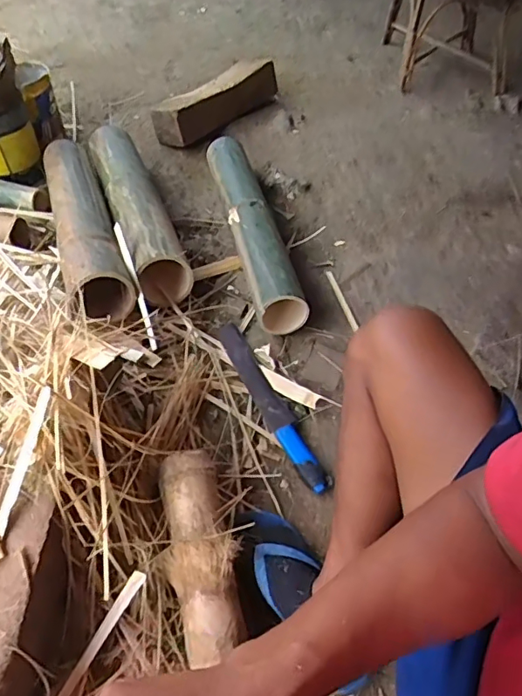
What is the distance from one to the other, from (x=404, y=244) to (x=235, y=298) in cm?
46.3

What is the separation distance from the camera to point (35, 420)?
0.66m

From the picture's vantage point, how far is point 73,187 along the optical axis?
1.16m

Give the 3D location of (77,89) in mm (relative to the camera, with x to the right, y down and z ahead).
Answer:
(-635, -895, 1804)

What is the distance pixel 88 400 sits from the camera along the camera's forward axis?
68.8cm

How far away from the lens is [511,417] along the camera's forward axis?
0.54 m

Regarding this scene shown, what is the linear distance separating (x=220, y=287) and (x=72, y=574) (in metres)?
0.65

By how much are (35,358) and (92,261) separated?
285 mm

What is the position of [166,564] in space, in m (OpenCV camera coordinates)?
(-0.127, 0.291, 0.700)

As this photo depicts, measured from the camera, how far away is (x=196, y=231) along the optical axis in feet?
4.25

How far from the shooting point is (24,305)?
0.88 metres

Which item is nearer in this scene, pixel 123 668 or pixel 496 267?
pixel 123 668

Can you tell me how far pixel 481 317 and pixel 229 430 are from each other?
1.972 ft

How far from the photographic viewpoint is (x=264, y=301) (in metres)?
0.99

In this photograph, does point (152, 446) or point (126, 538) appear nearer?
point (126, 538)

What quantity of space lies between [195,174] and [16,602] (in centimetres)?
122.2

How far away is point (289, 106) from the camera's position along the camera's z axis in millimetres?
1816

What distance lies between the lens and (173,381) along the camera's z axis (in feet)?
3.06

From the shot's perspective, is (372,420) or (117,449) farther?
(117,449)

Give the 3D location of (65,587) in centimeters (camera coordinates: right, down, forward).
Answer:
(-25.4, 31.2, 67.9)

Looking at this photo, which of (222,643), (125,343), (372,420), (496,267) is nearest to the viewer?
(372,420)

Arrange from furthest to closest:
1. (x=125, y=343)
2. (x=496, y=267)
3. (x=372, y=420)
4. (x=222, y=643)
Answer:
(x=496, y=267), (x=125, y=343), (x=222, y=643), (x=372, y=420)

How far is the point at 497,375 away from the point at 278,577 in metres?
0.57
